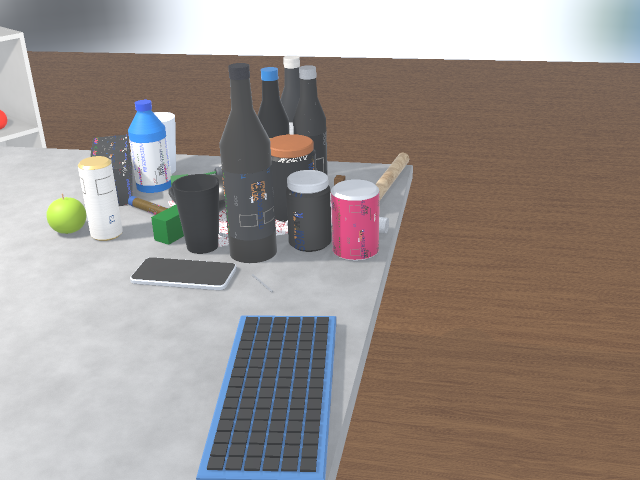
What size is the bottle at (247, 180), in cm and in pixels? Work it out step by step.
Real size ≈ 30.6 cm
Edges: (237, 63), (255, 262)
Apparent size = √((255 − 237)² + (262 − 63)²) = 200 px
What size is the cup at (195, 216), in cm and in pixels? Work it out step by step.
Real size ≈ 12.7 cm
Edges: (195, 174), (195, 253)
Apparent size = 253 − 174 = 79 px
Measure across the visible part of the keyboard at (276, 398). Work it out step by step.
Real size ≈ 13.0 cm
Edges: (219, 394), (330, 402)
Apparent size = √((330 − 219)² + (402 − 394)²) = 111 px
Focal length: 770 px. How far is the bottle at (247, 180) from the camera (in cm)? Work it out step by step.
Distance = focal length × real size / apparent size = 770 × 30.6 / 200 = 117.8 cm
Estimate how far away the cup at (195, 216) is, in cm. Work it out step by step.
Distance = focal length × real size / apparent size = 770 × 12.7 / 79 = 123.8 cm
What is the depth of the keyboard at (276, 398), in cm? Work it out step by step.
Distance = focal length × real size / apparent size = 770 × 13.0 / 111 = 90.2 cm
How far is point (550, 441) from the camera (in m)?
2.020
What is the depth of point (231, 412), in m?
0.855
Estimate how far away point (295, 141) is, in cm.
129.7
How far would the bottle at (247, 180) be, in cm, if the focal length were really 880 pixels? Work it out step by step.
Distance = focal length × real size / apparent size = 880 × 30.6 / 200 = 134.6 cm
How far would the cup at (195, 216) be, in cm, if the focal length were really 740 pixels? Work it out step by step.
Distance = focal length × real size / apparent size = 740 × 12.7 / 79 = 119.0 cm
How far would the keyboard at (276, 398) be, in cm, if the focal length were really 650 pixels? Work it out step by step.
Distance = focal length × real size / apparent size = 650 × 13.0 / 111 = 76.1 cm
